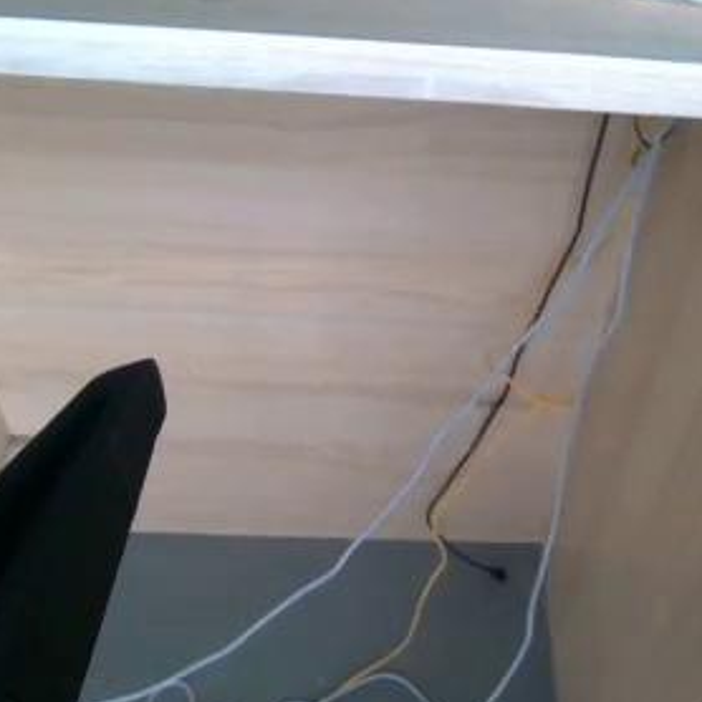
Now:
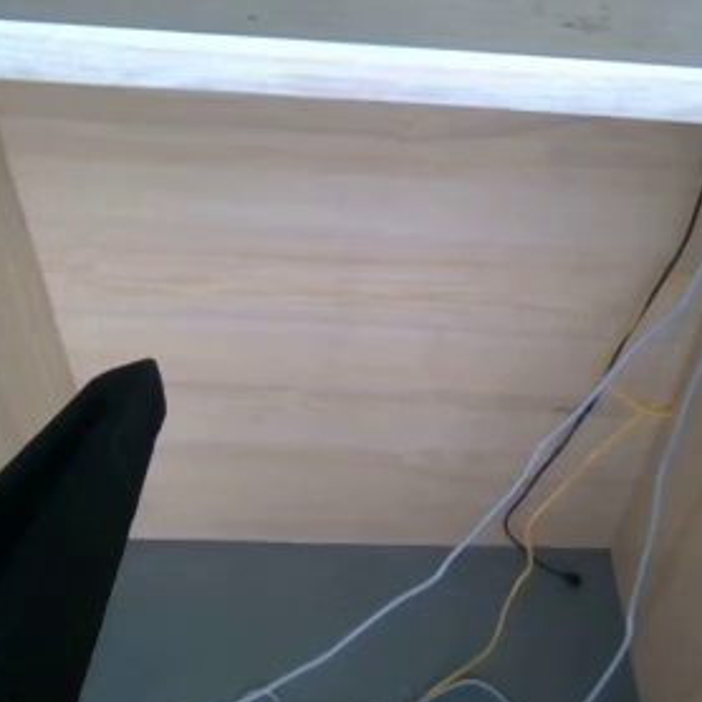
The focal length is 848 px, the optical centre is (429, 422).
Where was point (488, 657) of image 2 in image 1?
[404, 651]
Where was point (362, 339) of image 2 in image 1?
[264, 331]
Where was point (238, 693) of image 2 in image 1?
[147, 682]
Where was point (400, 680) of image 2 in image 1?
[314, 673]
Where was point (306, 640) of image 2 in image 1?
[224, 631]
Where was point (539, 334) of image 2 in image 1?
[440, 326]
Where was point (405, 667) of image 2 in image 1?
[320, 660]
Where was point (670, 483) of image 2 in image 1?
[579, 477]
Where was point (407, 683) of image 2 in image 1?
[322, 675]
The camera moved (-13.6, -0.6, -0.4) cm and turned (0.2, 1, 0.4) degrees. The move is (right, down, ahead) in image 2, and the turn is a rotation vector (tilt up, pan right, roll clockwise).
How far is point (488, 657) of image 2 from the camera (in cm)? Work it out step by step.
Match in image 1: (404, 651)
Lens distortion: small
Without the rotation = (404, 651) rotated by (-0.2, -1, -0.4) degrees = (391, 655)
Disparity in x = 391 − 488 = -97 px
Pixels from centre = 391 − 429 = -38 px
Depth = (focal length × move right − pixels from centre × move ahead) ÷ disparity = (848 × (-13.6) − (-38) × (-0.4)) ÷ (-97) = (-11532.8 − 15.2) ÷ (-97) = -11548 ÷ (-97) = 119.1 cm
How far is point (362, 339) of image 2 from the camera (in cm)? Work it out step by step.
Match in image 1: (264, 331)
Lens distortion: small
Without the rotation = (264, 331) rotated by (-0.2, -1, -0.4) degrees = (248, 335)
Disparity in x = 248 − 362 = -114 px
Pixels from centre = 248 − 429 = -181 px
Depth = (focal length × move right − pixels from centre × move ahead) ÷ disparity = (848 × (-13.6) − (-181) × (-0.4)) ÷ (-114) = (-11532.8 − 72.4) ÷ (-114) = -11605.2 ÷ (-114) = 101.8 cm
